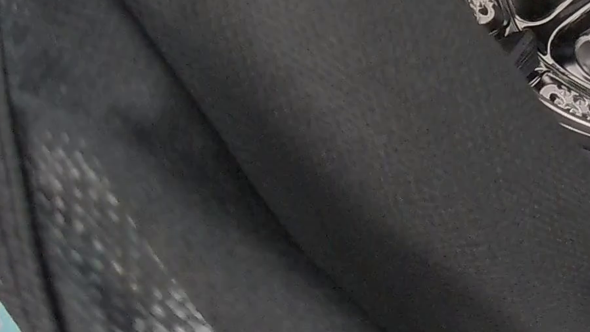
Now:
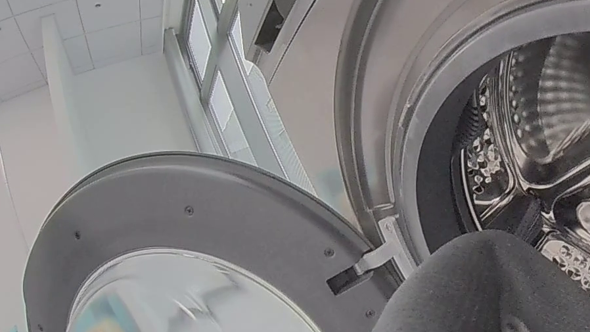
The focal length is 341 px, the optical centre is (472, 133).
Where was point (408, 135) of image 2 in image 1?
out of view
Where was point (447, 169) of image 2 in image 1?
out of view
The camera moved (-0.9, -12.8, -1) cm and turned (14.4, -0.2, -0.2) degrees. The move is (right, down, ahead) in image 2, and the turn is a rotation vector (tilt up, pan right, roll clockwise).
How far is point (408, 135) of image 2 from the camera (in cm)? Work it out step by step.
Same point in image 1: out of view, so can't triangulate
Depth by eye ≈ 23.0 cm
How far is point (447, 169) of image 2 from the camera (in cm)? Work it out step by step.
Same point in image 1: out of view, so can't triangulate
Depth by eye ≈ 28.5 cm
